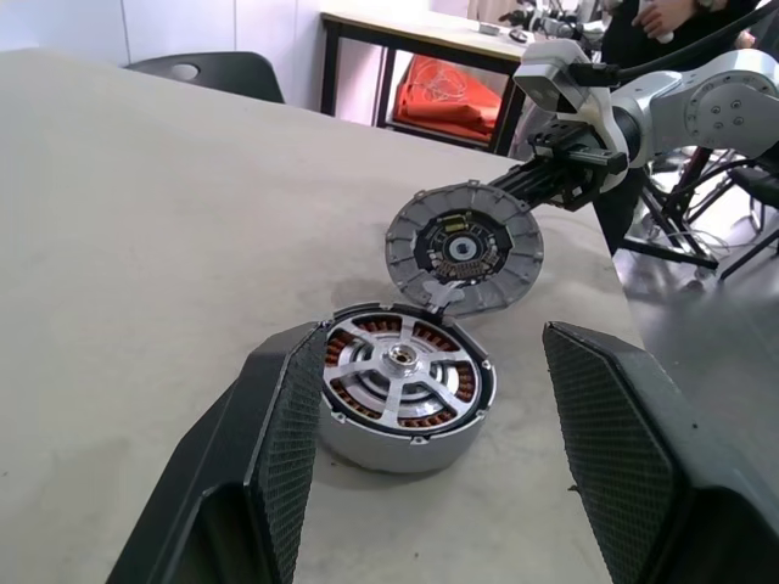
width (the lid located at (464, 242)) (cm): 8.3
